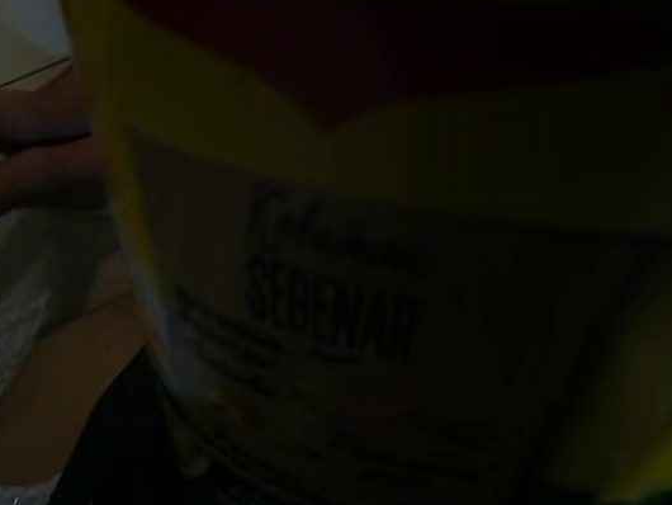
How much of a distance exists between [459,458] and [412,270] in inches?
1.02

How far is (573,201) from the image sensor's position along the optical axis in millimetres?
46

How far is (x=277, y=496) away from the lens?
0.06 metres

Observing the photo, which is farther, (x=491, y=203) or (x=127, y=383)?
(x=127, y=383)

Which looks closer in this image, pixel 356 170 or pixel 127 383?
pixel 356 170

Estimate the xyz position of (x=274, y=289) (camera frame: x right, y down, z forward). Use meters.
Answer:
(-0.007, 0.004, 0.056)

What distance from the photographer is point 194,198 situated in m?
0.06

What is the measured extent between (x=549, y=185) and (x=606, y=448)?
0.112 ft

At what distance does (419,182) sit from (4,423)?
1.314ft

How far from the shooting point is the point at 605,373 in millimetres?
55

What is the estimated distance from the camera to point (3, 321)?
41.0 cm

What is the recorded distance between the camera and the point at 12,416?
354mm

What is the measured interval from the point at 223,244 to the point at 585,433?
4.7 centimetres

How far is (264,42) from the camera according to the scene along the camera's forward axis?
4.6cm

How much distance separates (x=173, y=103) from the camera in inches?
2.05

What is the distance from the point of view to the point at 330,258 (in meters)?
0.05

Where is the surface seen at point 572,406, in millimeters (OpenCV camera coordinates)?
(27, 17, 57)

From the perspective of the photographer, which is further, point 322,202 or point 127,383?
point 127,383

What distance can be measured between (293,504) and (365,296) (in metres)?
0.03

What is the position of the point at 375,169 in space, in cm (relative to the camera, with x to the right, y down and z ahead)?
(0.4, -0.8, 4.8)
